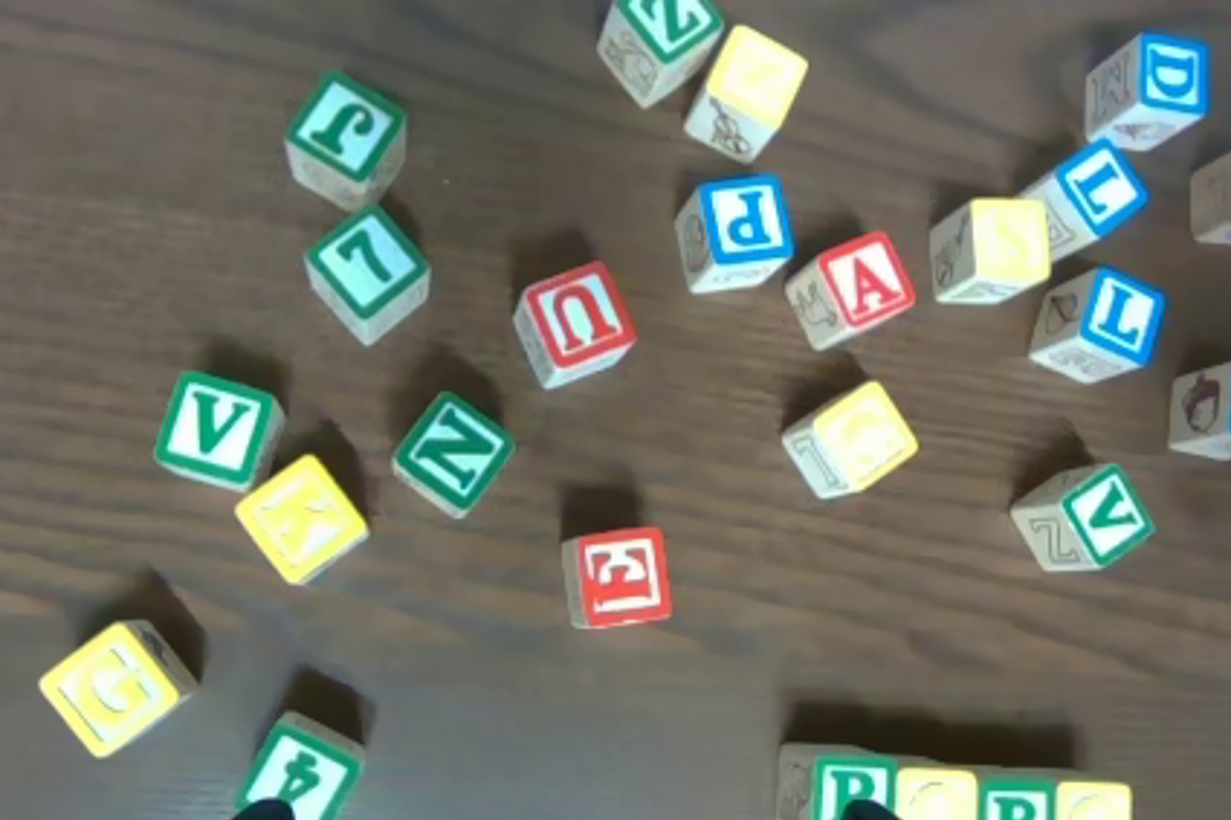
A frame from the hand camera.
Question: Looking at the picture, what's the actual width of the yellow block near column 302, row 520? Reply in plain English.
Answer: roughly 1.2 inches

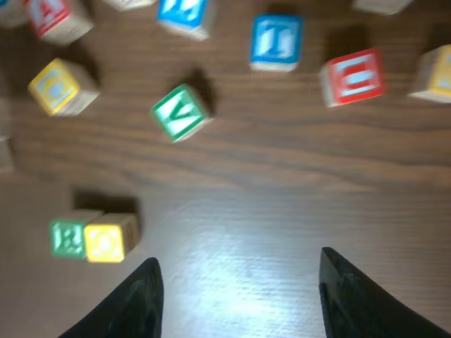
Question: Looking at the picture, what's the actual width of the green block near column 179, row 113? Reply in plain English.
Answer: roughly 1.3 inches

